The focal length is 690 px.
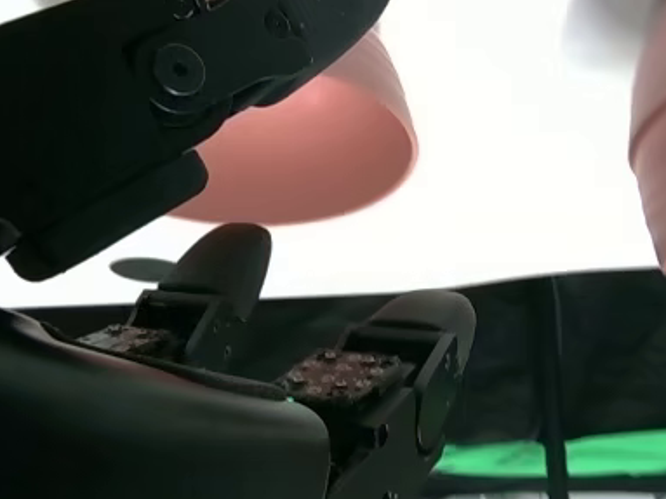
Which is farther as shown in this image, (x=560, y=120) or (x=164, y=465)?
(x=560, y=120)

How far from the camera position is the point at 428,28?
0.239m

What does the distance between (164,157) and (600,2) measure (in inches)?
7.60

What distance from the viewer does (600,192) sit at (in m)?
0.362

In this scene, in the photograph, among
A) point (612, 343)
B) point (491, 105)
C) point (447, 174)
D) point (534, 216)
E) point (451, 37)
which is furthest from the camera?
point (612, 343)

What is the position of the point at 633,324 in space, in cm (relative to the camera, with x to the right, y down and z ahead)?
(36.8, 9.2, 82.9)

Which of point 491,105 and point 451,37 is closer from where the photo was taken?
point 451,37

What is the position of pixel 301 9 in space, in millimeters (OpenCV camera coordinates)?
(-5, -36, 102)

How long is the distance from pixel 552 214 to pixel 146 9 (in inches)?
13.41

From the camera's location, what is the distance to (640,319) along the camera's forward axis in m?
0.830

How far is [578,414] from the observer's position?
812mm

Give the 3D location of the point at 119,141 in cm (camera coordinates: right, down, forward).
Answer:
(-2.5, -1.3, 8.1)

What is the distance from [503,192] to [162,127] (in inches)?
11.74

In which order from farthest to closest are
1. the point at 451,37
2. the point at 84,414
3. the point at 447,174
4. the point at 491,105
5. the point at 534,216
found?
the point at 534,216
the point at 447,174
the point at 491,105
the point at 451,37
the point at 84,414

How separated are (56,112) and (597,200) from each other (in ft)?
1.137

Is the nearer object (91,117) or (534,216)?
(91,117)

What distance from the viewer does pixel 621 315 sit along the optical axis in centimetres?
83.8

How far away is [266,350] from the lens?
926 mm

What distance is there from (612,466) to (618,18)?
79.6 cm

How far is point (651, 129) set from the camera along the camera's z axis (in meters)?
0.217

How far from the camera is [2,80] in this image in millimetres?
71

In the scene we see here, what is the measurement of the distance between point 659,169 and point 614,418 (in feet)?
2.204

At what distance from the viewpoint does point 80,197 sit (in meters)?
0.079
